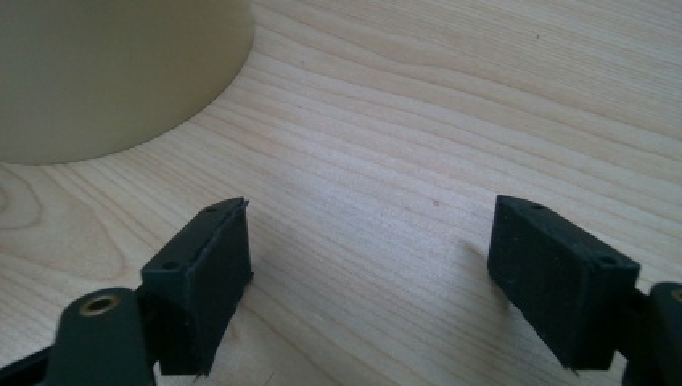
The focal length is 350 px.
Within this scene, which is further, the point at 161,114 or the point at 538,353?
the point at 161,114

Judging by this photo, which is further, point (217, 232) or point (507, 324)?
point (507, 324)

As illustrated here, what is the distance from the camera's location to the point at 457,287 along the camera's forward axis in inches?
4.02

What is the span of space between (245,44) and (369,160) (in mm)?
75

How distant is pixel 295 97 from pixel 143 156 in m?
0.06

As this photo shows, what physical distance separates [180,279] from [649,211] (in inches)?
5.54

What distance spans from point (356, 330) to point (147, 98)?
0.325 ft

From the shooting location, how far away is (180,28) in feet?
0.36

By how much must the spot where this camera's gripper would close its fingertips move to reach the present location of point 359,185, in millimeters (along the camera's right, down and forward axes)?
(-2, -9, 7)

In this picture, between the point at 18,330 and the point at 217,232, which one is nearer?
the point at 217,232

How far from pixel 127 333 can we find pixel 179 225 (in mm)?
64

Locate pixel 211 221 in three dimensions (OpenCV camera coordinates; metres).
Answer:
(-0.028, 0.006, 0.075)

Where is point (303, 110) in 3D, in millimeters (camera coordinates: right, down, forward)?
(-14, -32, 136)

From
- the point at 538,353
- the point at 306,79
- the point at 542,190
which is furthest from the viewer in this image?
the point at 306,79

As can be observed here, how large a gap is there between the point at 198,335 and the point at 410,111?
0.351ft

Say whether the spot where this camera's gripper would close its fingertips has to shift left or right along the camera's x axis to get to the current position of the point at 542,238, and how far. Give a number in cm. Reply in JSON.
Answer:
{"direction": "right", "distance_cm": 3.2}

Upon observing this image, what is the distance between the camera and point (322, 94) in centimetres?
14.0

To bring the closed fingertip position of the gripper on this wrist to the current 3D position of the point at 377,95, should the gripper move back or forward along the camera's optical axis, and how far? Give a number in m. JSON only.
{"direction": "forward", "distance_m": 0.027}

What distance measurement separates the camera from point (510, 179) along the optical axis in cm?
12.1

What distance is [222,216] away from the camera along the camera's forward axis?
0.253 ft

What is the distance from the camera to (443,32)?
0.16 meters

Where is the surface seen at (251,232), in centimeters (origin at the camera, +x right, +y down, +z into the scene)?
(-2.8, 1.3, 11.0)

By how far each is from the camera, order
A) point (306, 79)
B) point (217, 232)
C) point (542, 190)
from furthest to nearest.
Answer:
point (306, 79), point (542, 190), point (217, 232)

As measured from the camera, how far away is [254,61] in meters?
0.15

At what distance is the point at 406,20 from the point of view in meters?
0.16

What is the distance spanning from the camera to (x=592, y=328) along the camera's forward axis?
62 mm

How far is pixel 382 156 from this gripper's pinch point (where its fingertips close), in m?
0.02
